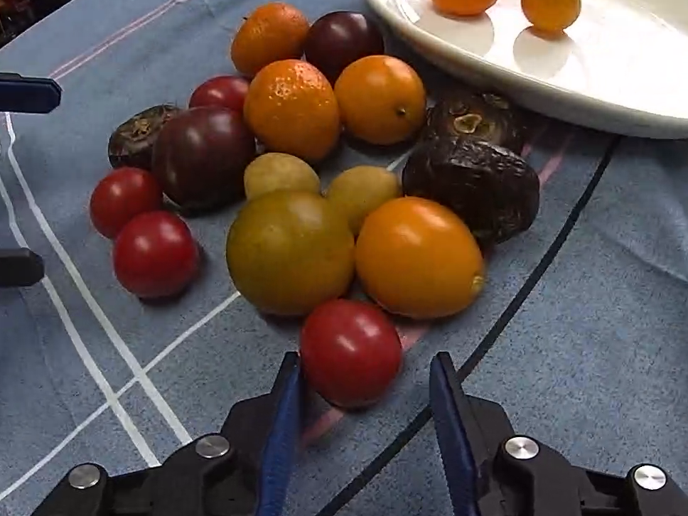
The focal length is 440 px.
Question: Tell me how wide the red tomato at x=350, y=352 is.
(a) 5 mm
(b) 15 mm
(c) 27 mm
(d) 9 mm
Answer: c

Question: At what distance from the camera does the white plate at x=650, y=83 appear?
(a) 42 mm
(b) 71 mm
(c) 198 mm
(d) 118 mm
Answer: c

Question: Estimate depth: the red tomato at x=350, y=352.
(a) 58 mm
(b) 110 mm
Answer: b

